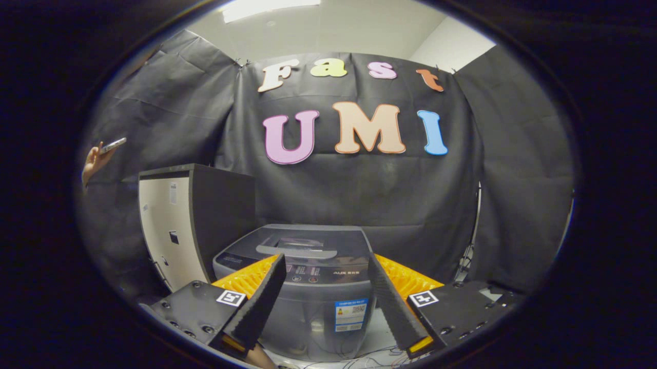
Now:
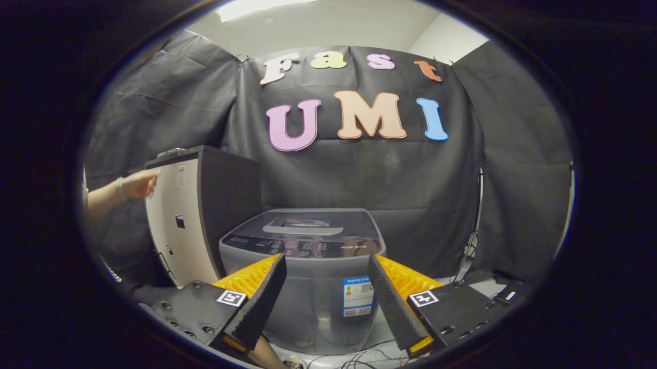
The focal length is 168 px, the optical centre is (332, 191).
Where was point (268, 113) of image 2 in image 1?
[265, 122]
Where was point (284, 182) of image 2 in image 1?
[279, 195]
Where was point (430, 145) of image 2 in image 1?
[429, 160]
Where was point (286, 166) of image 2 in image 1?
[281, 179]
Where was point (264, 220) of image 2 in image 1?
[258, 238]
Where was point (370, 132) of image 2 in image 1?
[369, 147]
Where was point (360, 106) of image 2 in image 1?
[358, 119]
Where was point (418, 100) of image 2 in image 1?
[418, 112]
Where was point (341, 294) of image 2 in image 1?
[333, 313]
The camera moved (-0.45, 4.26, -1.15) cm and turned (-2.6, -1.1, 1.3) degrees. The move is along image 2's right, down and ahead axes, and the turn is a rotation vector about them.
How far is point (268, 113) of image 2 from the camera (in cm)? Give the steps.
Same point in image 1: (265, 122)
Lens distortion: too large to triangulate
Depth by eye: about 76.6 cm
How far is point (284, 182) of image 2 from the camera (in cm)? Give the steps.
Same point in image 1: (279, 195)
Lens distortion: small
Without the rotation = (279, 195) rotated by (2.6, 1.1, -1.3) degrees = (283, 189)
Disparity in y = 189 - 182 = 7 px, too small to triangulate
Depth by eye: about 78.9 cm
